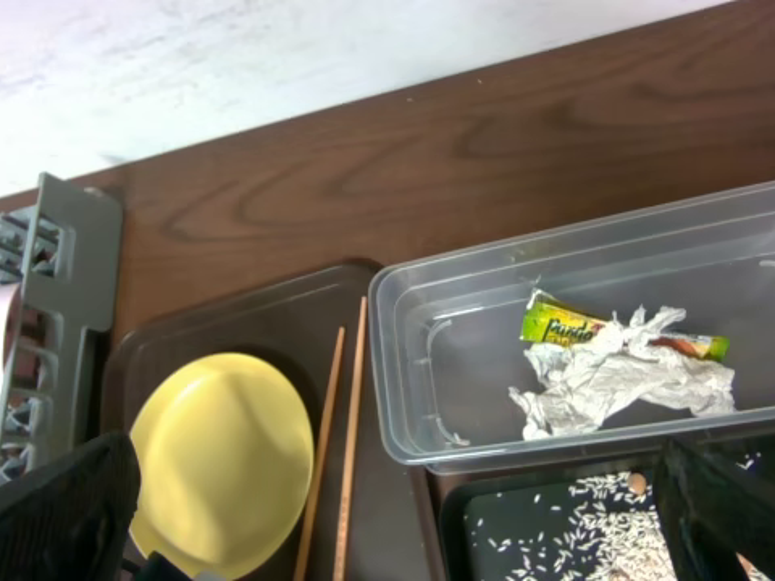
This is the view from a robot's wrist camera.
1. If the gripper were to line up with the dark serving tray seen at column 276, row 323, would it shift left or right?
left
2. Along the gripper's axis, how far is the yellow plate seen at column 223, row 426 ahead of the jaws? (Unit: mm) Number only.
300
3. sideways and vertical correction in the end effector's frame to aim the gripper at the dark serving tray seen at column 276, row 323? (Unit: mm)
108 left and 162 down
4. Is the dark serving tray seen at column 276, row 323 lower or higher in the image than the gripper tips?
higher
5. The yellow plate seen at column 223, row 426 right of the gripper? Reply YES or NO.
NO
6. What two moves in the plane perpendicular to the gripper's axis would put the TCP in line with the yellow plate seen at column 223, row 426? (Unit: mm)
150 left and 235 down
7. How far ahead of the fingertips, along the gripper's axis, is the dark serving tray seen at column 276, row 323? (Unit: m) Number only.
0.360
